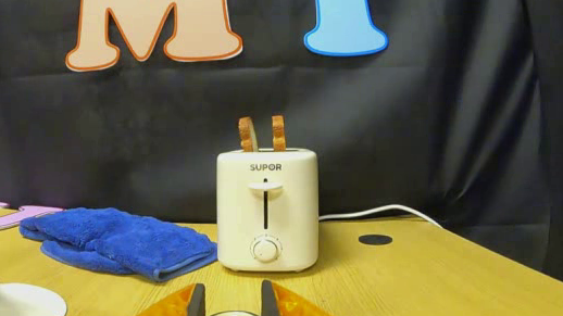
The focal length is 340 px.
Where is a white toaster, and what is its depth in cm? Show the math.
Position in the image: (267, 178)
Edge pixels: (216, 210), (317, 210)
Size in pixels = 317 - 216 = 101 px
Actual size ≈ 13.4 cm
Depth = focal length * actual size / size in pixels = 340 * 13.4 / 101 = 45.1 cm
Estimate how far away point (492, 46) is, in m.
0.607
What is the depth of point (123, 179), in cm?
75.8
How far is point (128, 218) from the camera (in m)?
0.571
